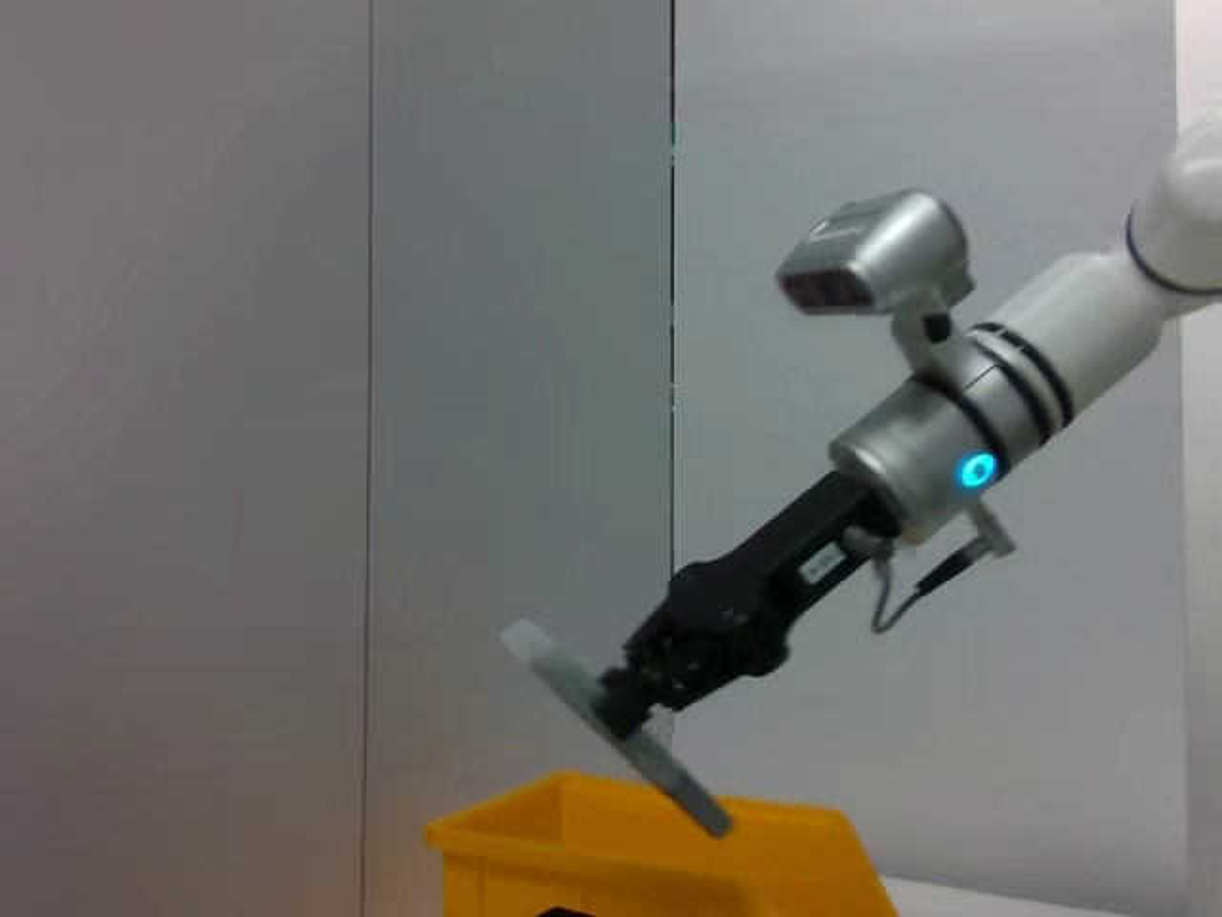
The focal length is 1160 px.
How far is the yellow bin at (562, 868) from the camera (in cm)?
61.8
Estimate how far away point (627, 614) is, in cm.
94.1
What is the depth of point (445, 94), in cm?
73.0
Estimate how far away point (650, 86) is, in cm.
98.7
